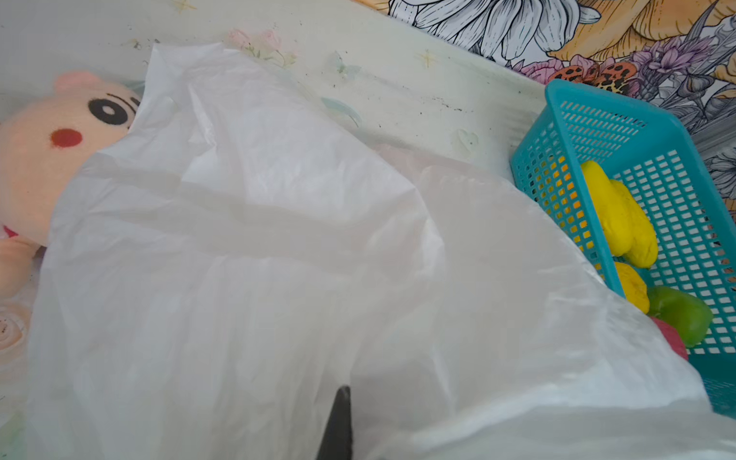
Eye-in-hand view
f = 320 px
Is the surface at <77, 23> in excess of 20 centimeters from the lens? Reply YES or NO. YES
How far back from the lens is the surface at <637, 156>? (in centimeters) Depth: 50.9 centimeters.
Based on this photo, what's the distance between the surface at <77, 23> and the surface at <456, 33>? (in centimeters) It's about 50.0 centimeters.
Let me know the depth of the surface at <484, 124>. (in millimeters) Somewhere near 493 millimeters.
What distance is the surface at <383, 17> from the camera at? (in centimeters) Maybe 49.5 centimeters.
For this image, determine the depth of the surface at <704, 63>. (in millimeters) It's roughly 548 millimeters from the lens.
